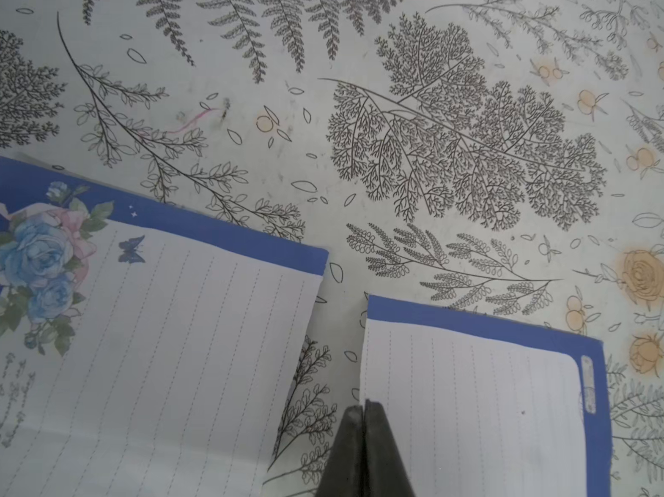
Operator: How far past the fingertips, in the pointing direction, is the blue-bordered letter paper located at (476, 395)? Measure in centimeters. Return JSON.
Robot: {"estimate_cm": 2.5}
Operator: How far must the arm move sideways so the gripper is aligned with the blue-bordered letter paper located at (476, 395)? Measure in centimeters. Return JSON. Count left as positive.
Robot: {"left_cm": -5.2}
